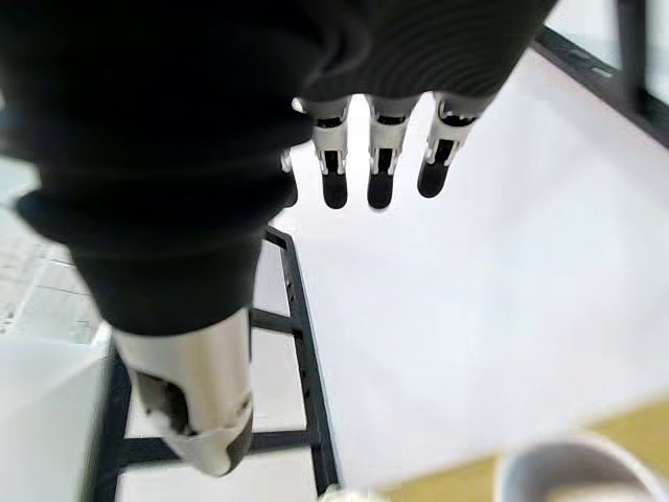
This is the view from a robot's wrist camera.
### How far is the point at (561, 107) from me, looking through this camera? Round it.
44cm

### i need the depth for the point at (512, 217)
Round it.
43cm

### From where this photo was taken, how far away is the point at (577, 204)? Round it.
38cm

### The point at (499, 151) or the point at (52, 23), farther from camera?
the point at (499, 151)

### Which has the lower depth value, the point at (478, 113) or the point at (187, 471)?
the point at (478, 113)

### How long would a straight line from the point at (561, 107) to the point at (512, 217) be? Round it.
17cm

